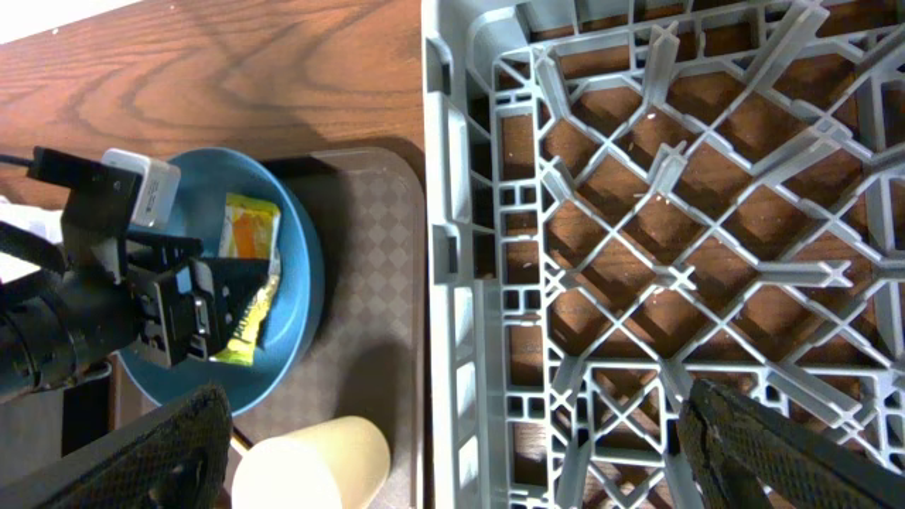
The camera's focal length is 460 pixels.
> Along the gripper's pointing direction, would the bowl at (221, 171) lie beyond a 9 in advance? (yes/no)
yes
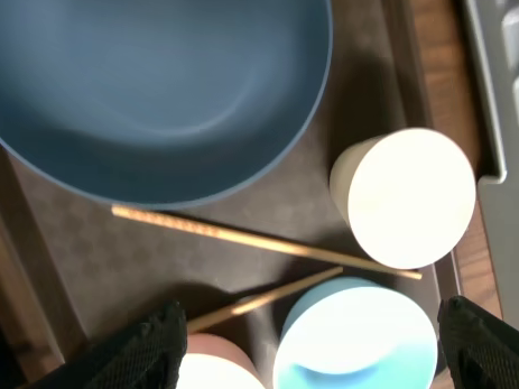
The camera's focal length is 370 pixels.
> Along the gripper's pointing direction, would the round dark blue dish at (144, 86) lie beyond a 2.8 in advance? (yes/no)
yes
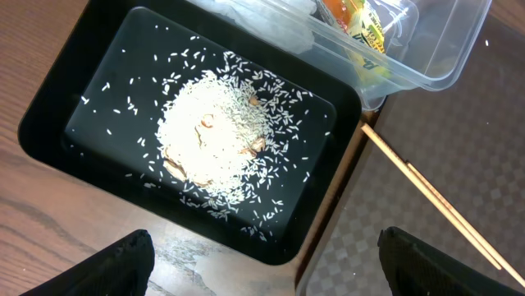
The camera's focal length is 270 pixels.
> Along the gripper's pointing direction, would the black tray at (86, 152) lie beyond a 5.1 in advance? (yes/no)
yes
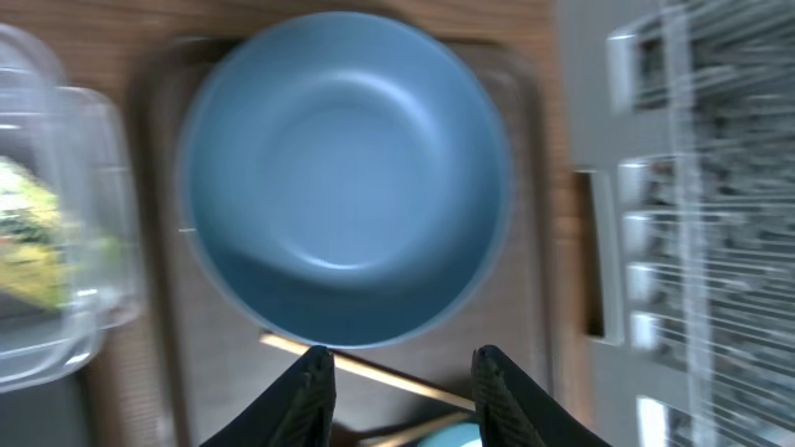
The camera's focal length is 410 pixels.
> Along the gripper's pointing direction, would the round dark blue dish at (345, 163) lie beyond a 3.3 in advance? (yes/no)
yes
